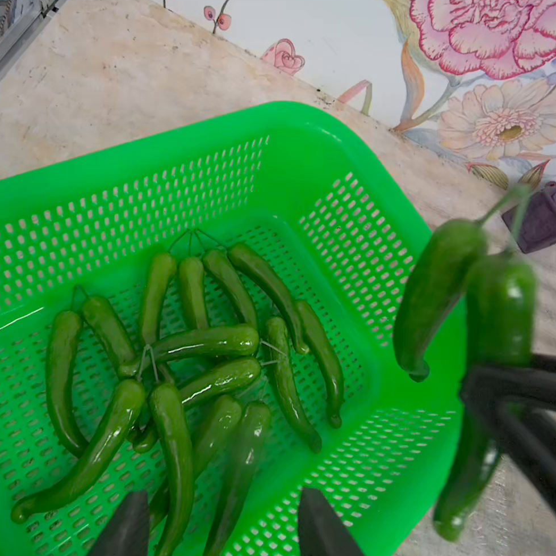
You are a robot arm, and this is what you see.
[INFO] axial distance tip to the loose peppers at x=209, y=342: 16.9 centimeters
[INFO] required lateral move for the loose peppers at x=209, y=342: left
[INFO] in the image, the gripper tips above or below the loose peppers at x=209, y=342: below
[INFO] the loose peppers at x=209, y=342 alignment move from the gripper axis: left by 1.2 centimeters / down by 6.3 centimeters
